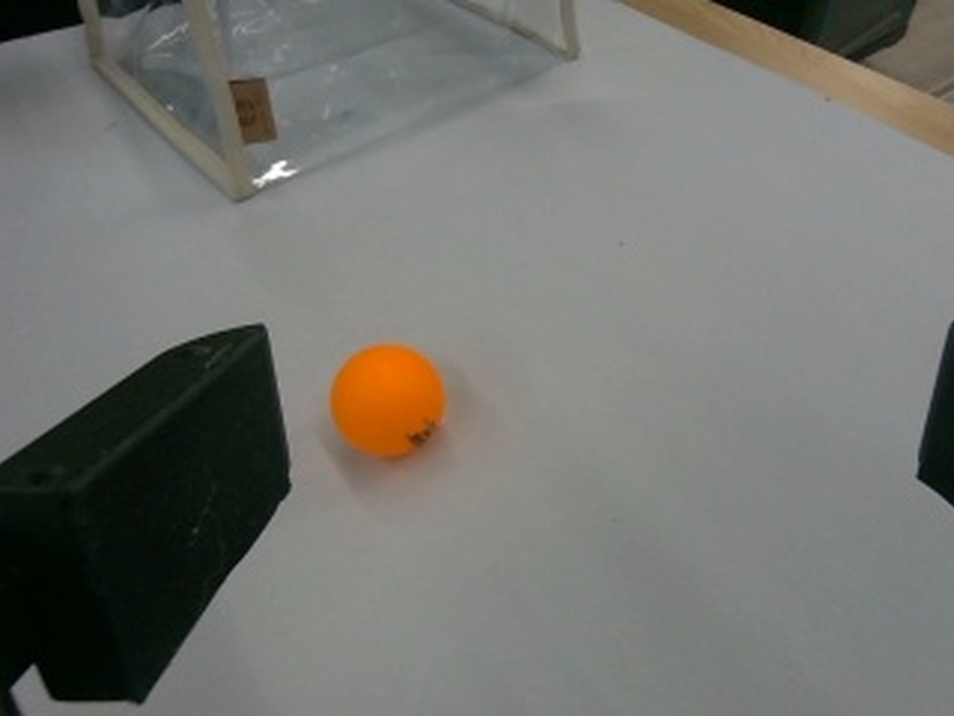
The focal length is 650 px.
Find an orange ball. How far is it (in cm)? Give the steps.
Position in the image: (389, 401)
Opposite edges: (332, 401), (445, 401)
Span in pixels = 445 − 332 = 113 px
Real span ≈ 3.9 cm
Depth = focal length × real span / span in pixels = 650 × 3.9 / 113 = 22.4 cm
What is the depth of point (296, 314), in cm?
28.8
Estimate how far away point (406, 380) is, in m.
0.22
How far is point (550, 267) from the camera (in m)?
0.31
